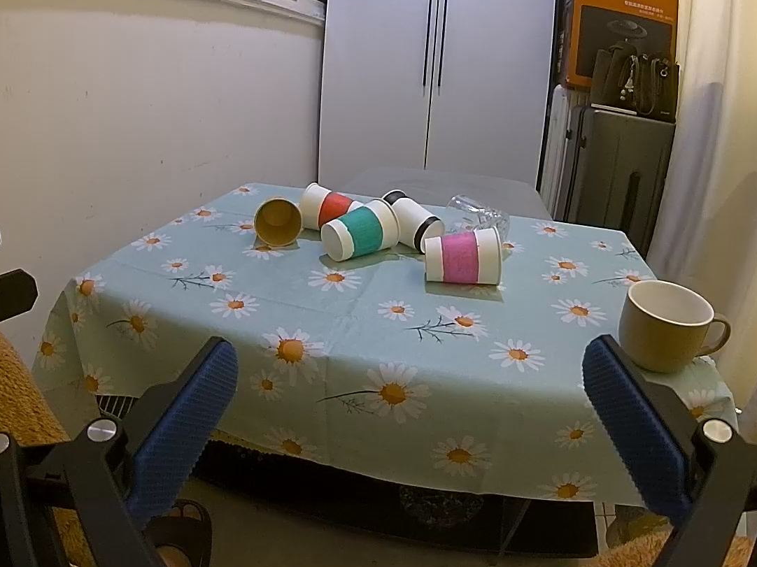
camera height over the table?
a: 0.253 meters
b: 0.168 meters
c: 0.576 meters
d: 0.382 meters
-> a
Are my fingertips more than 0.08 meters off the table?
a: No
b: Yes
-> b
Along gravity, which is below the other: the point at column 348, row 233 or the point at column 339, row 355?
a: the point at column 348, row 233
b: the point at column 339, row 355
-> b
